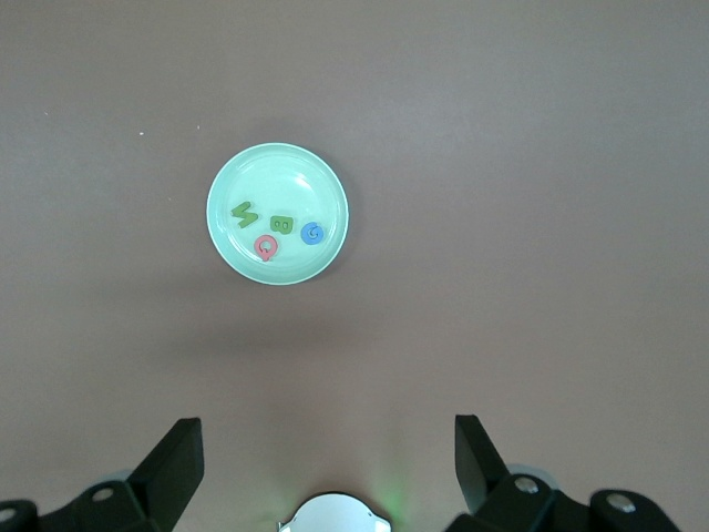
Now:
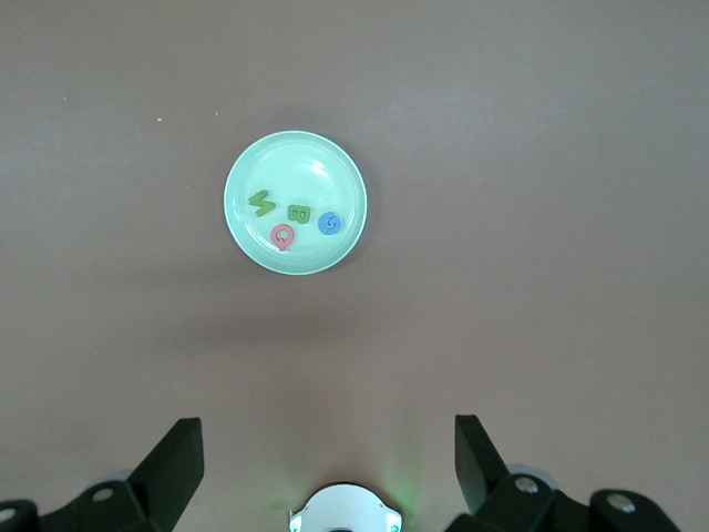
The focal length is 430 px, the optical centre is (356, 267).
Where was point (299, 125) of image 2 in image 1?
[280, 137]
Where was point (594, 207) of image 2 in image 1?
[572, 213]
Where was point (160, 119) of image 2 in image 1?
[142, 133]
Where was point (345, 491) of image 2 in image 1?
[333, 500]
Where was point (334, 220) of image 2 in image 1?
[316, 230]
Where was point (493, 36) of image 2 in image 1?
[468, 48]
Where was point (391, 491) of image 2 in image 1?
[380, 500]
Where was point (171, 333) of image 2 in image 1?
[155, 345]
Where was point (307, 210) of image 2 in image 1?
[289, 220]
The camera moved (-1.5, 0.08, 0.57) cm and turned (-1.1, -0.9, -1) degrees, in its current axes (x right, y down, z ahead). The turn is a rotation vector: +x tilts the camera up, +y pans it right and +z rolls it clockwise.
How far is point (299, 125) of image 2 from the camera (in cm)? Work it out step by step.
Same point in image 1: (280, 137)
Lens distortion: small
With the camera's turn undone = (280, 137) rotated by (1.1, 0.9, 1) degrees = (289, 127)
Parallax in x = 289 - 299 = -10 px
Pixels from centre = 289 - 356 = -67 px
Depth = (focal length × move right - pixels from centre × move ahead) / parallax = (430 × (-1.5) - (-67) × 0.57) / (-10) = (-645 - (-38.19)) / (-10) = -606.81 / (-10) = 60.7 cm
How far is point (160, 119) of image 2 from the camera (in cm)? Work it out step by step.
Same point in image 1: (142, 133)
Lens distortion: small
With the camera's turn undone = (142, 133) rotated by (1.1, 0.9, 1) degrees = (151, 121)
Parallax in x = 151 - 160 = -9 px, too small to triangulate
Depth ≈ 59.6 cm
